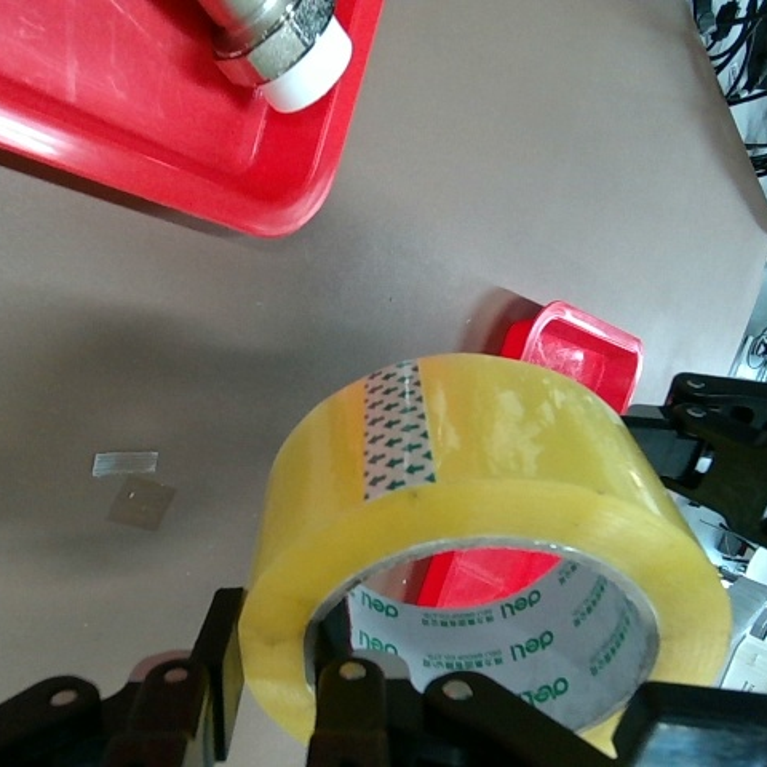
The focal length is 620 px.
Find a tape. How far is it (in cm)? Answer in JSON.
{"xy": [454, 451], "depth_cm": 12.3}
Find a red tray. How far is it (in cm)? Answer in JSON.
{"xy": [107, 91], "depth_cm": 22.8}
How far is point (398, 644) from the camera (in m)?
0.186
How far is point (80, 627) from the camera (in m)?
0.296
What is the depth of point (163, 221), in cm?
26.2
